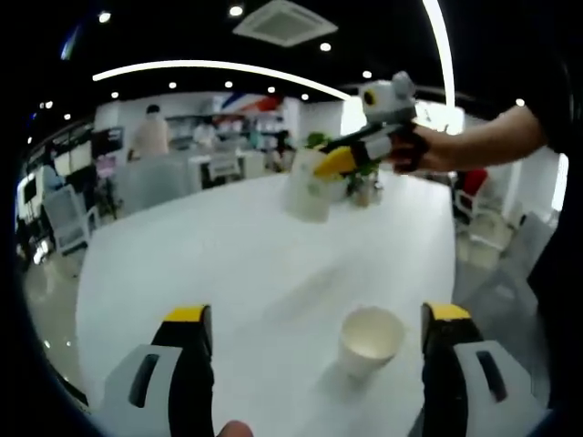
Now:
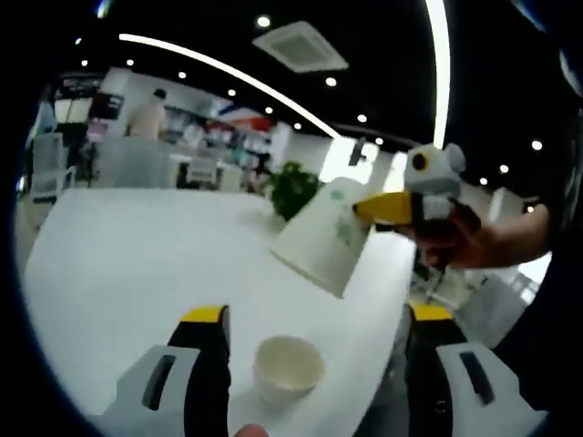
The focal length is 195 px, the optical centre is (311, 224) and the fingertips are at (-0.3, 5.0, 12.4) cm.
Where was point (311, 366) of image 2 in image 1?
[393, 331]
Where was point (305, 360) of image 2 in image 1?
[386, 327]
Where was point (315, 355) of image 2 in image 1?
[394, 320]
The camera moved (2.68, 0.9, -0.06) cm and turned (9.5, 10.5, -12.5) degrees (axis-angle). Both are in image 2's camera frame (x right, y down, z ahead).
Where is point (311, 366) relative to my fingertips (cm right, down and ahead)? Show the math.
In image 1: (393, 331)
Lens distortion: too large to triangulate
Depth ≈ 16.8 cm
Right of the camera ≈ 0.0 cm
Down from the camera ≈ 15.3 cm
From the fingertips = (right, down, depth) − fingertips = (0.0, 15.3, 16.8) − (-0.3, 5.0, 12.4) = (0.3, 10.3, 4.4) cm
Is that point where the fingertips would close? no
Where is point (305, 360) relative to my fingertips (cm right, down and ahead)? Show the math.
In image 1: (386, 327)
Lens distortion: too large to triangulate
Depth ≈ 17.3 cm
Right of the camera ≈ -0.7 cm
Down from the camera ≈ 14.8 cm
From the fingertips = (right, down, depth) − fingertips = (-0.7, 14.8, 17.3) − (-0.3, 5.0, 12.4) = (-0.4, 9.8, 4.9) cm
Is that point where the fingertips would close? no
